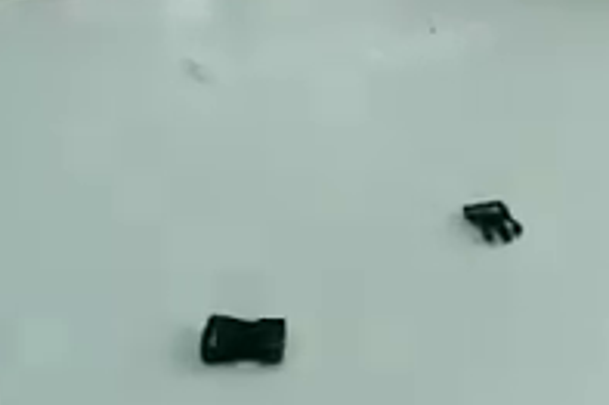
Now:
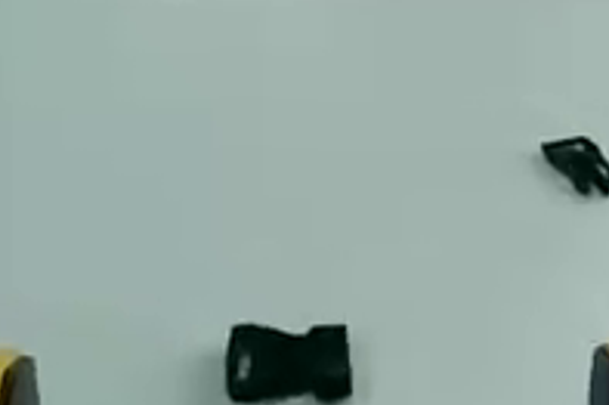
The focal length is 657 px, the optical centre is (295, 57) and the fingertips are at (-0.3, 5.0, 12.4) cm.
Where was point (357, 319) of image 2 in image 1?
[295, 315]
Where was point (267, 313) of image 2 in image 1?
[233, 310]
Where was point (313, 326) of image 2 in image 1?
[262, 317]
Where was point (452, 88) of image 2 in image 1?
[407, 163]
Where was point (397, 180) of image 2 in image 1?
[345, 229]
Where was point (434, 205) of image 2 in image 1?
[370, 247]
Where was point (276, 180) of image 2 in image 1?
[255, 226]
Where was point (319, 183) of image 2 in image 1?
[287, 229]
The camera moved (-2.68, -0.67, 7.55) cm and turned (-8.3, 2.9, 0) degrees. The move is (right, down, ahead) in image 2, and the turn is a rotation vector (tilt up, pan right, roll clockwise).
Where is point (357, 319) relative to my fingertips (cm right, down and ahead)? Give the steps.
In image 1: (295, 315)
Lens distortion: large, but it mostly cancels out here
With the camera's turn undone = (295, 315) rotated by (8.3, -2.9, 0) degrees = (262, 211)
Parallax in y = 211 - 319 = -108 px
Pixels from centre = 211 - 57 = 154 px
Depth = (focal length * move down - pixels from centre * move ahead) / parallax = (657 * (-0.67) - 154 * 7.55) / (-108) = (-440.19 - 1162.7) / (-108) = -1602.89 / (-108) = 14.8 cm
Right of the camera: about 1.5 cm
Down from the camera: about 6.3 cm
From the fingertips = (right, down, depth) - fingertips = (1.5, 6.3, 14.8) - (-0.3, 5.0, 12.4) = (1.8, 1.3, 2.4) cm
Between the fingers? no
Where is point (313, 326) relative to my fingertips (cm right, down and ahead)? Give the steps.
In image 1: (262, 317)
Lens distortion: large, but it mostly cancels out here
With the camera's turn undone = (262, 317) rotated by (8.3, -2.9, 0) degrees = (231, 213)
Parallax in y = 213 - 326 = -113 px
Pixels from centre = 213 - 57 = 156 px
Depth = (focal length * move down - pixels from centre * move ahead) / parallax = (657 * (-0.67) - 156 * 7.55) / (-113) = (-440.19 - 1177.8) / (-113) = -1617.99 / (-113) = 14.3 cm
Right of the camera: about 0.4 cm
Down from the camera: about 6.2 cm
From the fingertips = (right, down, depth) - fingertips = (0.4, 6.2, 14.3) - (-0.3, 5.0, 12.4) = (0.7, 1.2, 1.9) cm
Between the fingers? no
